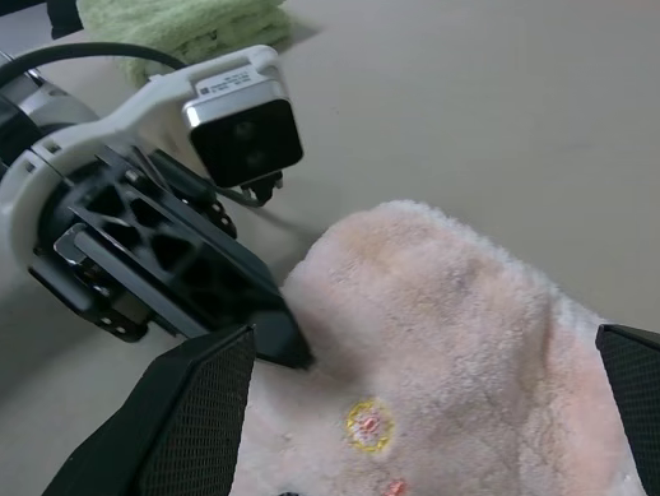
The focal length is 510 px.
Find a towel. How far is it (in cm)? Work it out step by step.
Pixel: (191, 21)
Endpoints: (83, 22), (289, 22)
Span in the image = 289 - 83 = 206 px
Actual span: about 16.2 cm
Distance = focal length * actual span / span in the image = 510 * 16.2 / 206 = 40.1 cm
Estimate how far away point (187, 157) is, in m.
0.199
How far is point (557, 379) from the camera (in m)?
0.180
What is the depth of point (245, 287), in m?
0.147
